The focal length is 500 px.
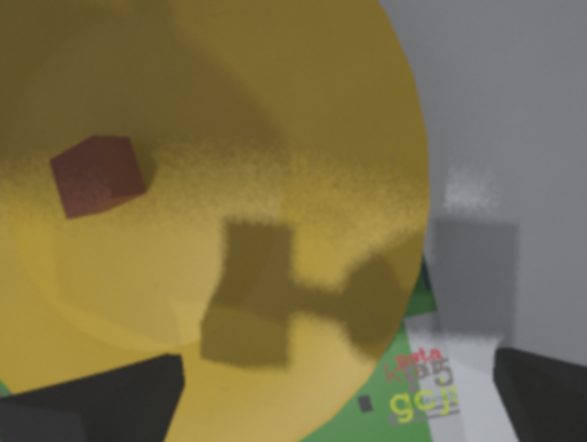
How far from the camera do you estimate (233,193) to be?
17.4 cm

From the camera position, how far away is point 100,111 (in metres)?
0.185

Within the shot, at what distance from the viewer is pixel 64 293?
0.200 metres

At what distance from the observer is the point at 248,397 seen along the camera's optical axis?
173 millimetres

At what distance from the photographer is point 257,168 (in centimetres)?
17.0

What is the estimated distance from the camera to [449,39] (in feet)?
0.500

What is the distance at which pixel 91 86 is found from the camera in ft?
0.607

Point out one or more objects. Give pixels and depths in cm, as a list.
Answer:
- plate [226, 155]: 17.3 cm
- cube [97, 175]: 16.2 cm

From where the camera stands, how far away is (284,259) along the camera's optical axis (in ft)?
0.556

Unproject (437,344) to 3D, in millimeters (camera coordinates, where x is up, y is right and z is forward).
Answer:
(-43, 49, 165)

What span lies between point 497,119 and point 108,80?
0.143 metres

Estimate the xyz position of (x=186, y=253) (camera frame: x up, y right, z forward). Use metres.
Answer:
(-0.012, -0.039, 0.182)
